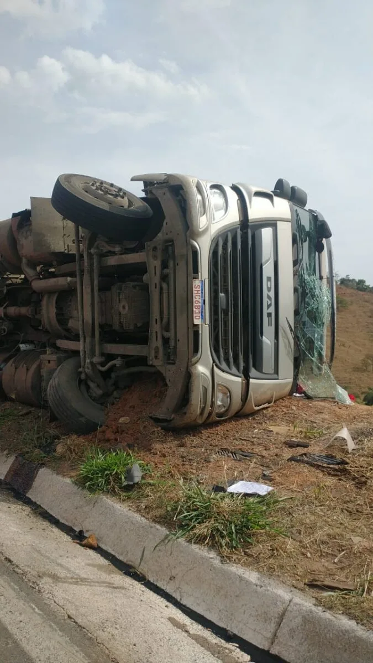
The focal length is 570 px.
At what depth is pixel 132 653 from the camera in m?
2.43

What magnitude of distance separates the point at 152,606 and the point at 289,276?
3711 mm

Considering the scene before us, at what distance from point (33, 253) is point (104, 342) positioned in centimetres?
156

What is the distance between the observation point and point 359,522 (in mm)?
3191

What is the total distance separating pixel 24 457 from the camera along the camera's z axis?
5.04 metres

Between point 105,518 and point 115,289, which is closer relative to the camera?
point 105,518

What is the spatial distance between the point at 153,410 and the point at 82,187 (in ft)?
7.40

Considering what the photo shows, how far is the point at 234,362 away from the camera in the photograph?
17.0 feet

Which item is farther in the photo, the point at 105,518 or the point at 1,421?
the point at 1,421

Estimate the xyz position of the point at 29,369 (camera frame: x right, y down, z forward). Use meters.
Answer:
(-1.81, 0.44, 6.57)

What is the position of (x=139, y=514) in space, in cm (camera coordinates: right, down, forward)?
(-29, 115, 357)

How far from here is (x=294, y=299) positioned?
5859 mm

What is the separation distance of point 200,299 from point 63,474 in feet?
5.86

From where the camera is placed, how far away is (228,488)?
3.67 meters

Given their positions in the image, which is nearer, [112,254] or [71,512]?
[71,512]

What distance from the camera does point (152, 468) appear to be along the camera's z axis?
13.8 feet

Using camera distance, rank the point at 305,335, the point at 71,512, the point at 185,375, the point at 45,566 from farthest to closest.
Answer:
the point at 305,335 → the point at 185,375 → the point at 71,512 → the point at 45,566

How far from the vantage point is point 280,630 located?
246 centimetres

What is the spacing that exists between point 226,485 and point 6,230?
461 cm

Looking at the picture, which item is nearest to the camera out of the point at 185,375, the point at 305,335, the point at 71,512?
the point at 71,512

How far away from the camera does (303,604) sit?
2461 mm

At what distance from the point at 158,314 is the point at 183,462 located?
1309 millimetres

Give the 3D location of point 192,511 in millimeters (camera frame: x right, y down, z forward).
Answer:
(36, 1070, 3389)
